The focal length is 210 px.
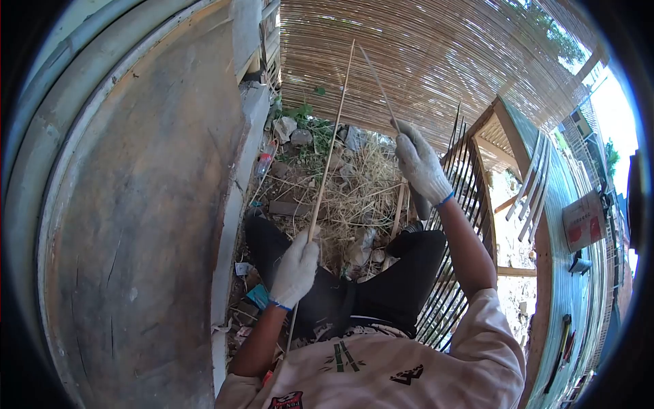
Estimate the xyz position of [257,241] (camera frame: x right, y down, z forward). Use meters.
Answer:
(-0.317, 0.189, 0.954)

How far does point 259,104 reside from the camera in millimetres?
962

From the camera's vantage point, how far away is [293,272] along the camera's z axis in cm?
33.9

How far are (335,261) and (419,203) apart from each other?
649mm

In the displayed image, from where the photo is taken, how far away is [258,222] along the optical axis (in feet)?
3.191

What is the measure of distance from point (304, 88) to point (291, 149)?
362 millimetres

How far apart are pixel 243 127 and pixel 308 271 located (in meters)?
0.744

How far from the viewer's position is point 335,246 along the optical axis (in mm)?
1007

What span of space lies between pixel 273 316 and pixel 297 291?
0.064 m

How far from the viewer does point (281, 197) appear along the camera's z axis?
1047 mm

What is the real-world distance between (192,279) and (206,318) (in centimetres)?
18.0

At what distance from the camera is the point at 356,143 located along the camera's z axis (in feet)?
4.191

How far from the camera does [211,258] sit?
613 mm

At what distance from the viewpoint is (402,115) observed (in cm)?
110.8

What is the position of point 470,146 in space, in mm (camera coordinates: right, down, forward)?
(641, -242, 729)

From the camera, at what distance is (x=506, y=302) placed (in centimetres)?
104.2

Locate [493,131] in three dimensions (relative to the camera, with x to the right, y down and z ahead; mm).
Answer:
(778, -321, 685)
